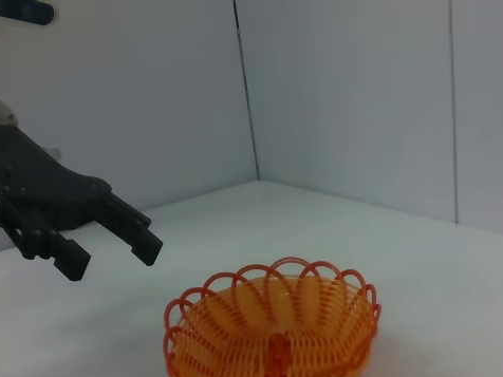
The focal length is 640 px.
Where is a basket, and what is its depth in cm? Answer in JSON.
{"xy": [266, 351], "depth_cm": 41.1}
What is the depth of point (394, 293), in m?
0.511
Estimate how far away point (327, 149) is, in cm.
79.0
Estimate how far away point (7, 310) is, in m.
0.611
